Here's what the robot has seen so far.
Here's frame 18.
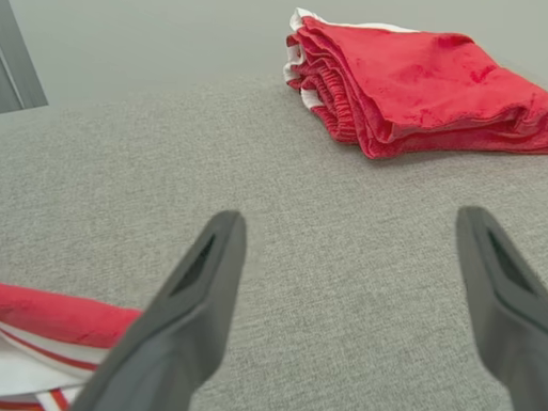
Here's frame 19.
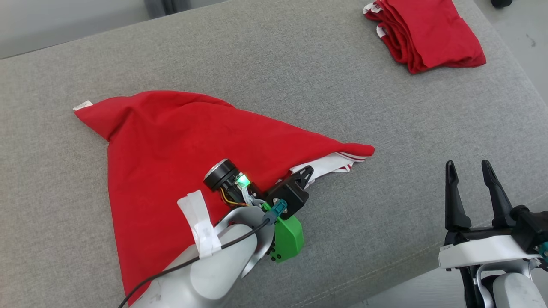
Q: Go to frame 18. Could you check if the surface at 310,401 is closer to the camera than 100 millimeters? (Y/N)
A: N.
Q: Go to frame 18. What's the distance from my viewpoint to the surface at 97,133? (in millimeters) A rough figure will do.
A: Somewhere near 395 millimeters.
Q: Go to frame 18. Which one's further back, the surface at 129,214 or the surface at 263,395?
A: The surface at 129,214 lies farther out.
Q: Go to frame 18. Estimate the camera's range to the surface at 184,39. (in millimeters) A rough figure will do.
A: It's roughly 731 millimeters from the lens.
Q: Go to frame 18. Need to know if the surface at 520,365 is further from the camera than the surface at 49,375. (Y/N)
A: N.
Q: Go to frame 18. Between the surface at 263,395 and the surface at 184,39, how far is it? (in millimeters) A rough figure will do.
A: Approximately 612 millimeters.
